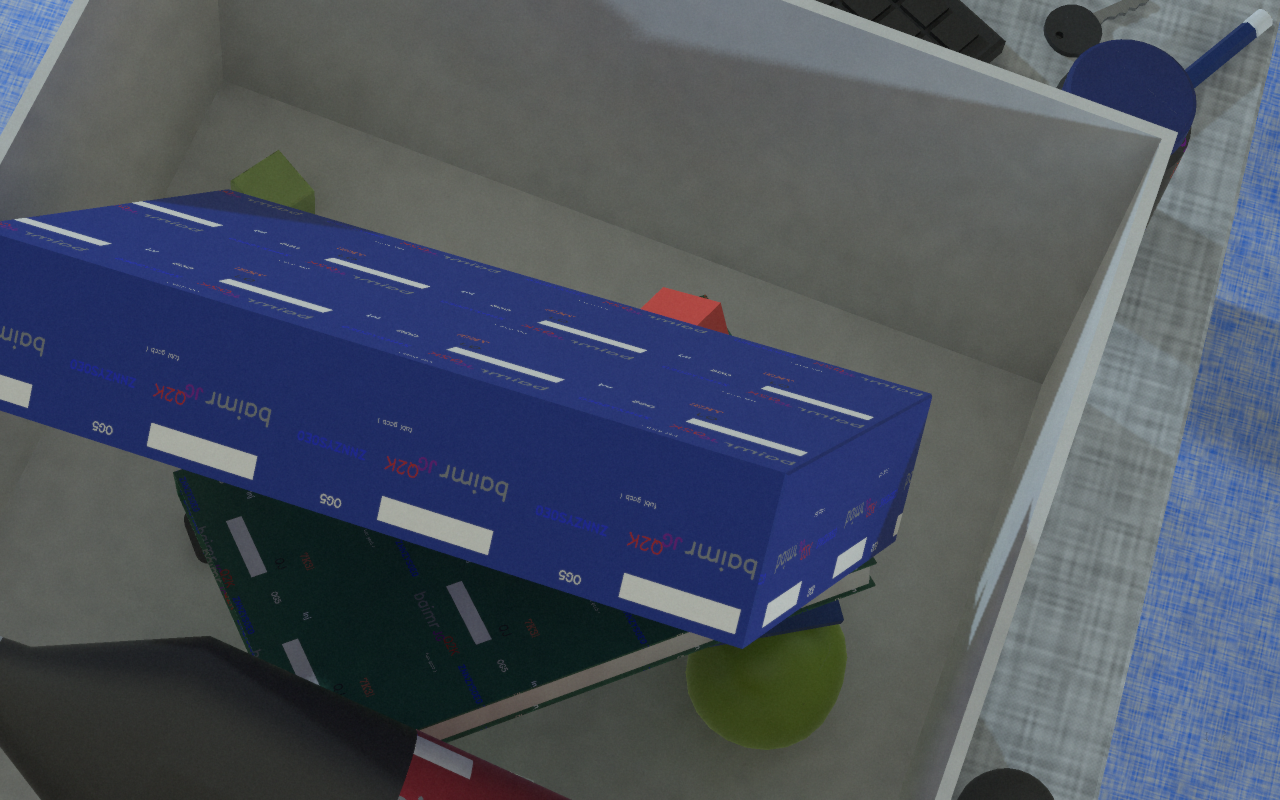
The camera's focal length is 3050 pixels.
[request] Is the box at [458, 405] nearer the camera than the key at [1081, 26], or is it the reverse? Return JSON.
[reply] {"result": "box"}
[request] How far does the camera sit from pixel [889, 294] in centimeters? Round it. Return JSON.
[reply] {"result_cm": 132}
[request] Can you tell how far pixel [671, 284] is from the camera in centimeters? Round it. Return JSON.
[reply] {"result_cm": 135}
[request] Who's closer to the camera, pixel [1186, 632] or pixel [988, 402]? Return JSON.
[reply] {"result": "pixel [988, 402]"}
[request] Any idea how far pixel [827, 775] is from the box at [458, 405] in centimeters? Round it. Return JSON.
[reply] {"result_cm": 36}
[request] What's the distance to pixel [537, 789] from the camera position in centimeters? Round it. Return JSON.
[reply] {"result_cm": 104}
